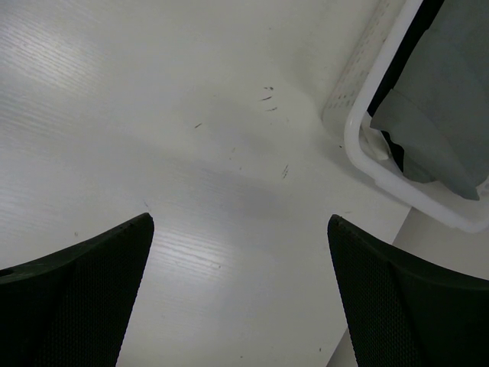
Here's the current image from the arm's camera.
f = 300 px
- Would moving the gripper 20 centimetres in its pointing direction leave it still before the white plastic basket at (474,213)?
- No
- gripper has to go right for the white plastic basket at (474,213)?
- Yes
